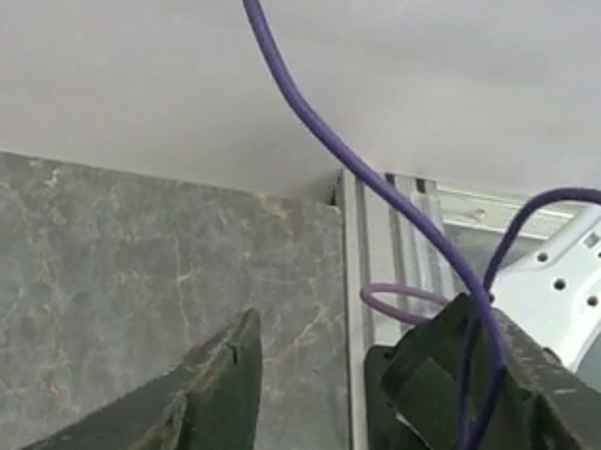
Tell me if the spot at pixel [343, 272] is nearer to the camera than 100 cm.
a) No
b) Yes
b) Yes
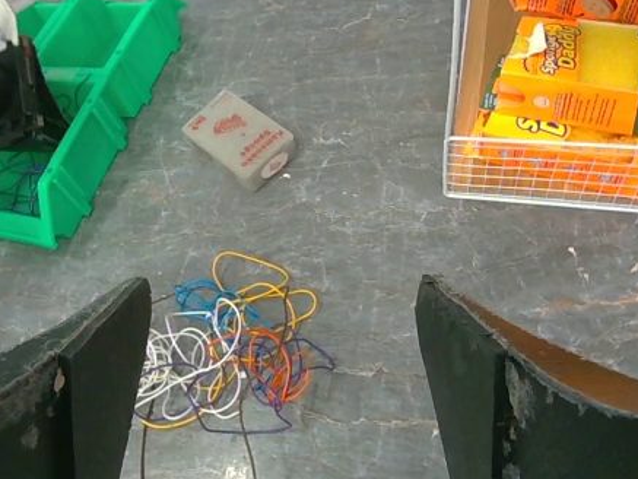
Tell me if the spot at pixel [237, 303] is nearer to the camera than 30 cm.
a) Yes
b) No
b) No
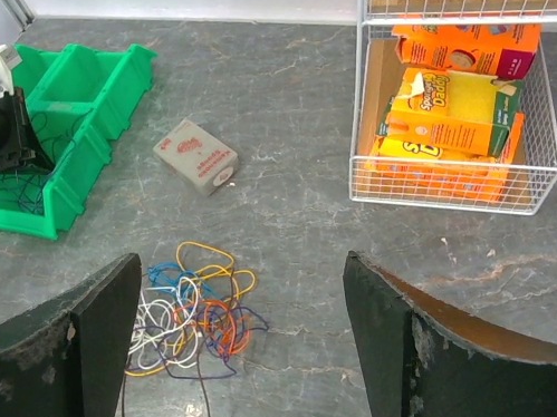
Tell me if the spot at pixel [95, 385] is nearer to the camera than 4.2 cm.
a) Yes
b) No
b) No
